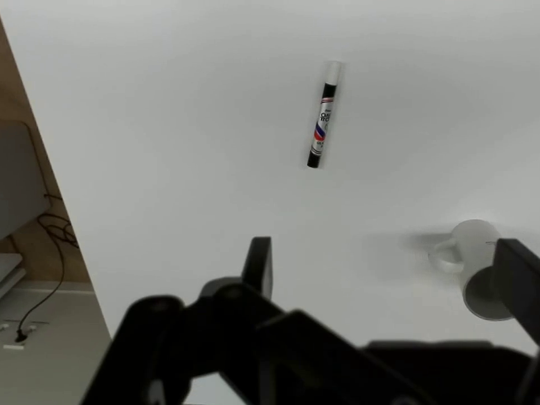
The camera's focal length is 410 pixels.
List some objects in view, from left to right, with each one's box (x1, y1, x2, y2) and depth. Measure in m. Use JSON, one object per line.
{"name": "black cable", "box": [16, 194, 79, 342], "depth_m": 1.612}
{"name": "white mug", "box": [429, 219, 512, 321], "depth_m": 0.523}

